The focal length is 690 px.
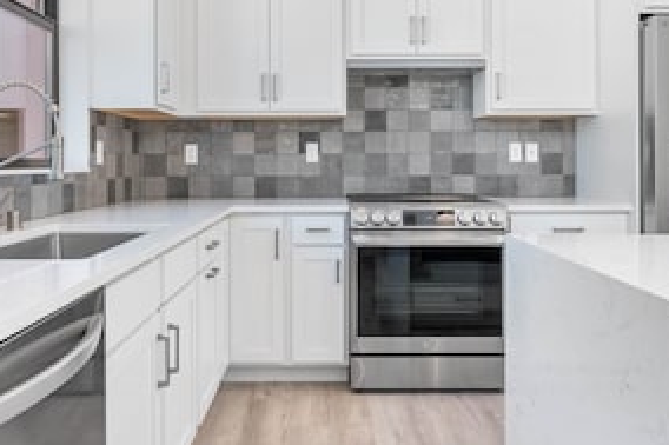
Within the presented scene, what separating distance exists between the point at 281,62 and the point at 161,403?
212 cm

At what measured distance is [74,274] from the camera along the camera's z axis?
1.39 meters

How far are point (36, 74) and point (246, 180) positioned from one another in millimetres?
1395

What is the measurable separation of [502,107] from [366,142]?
0.83m

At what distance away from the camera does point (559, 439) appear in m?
1.61

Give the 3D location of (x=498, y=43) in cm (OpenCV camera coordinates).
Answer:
(87, -96, 363)

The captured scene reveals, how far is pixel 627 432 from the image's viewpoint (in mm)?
1229

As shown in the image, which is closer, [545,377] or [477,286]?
[545,377]

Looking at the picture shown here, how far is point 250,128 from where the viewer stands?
13.3 feet

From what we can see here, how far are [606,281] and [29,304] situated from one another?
3.31 ft

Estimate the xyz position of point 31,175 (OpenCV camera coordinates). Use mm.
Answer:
(-1147, -185, 2605)

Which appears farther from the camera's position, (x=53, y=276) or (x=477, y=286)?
(x=477, y=286)

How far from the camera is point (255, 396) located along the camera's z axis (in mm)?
3365

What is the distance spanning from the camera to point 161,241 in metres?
2.02

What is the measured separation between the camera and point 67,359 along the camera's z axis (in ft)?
4.10

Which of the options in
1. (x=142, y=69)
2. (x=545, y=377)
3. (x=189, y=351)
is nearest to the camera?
(x=545, y=377)

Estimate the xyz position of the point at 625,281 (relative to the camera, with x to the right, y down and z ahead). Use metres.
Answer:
(0.49, 0.09, 1.18)

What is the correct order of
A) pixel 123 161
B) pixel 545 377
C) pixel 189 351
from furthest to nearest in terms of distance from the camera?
1. pixel 123 161
2. pixel 189 351
3. pixel 545 377

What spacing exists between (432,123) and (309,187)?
81 centimetres

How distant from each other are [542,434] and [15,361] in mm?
1219

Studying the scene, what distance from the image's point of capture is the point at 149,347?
193cm

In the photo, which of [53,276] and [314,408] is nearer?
[53,276]

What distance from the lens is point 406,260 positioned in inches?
132
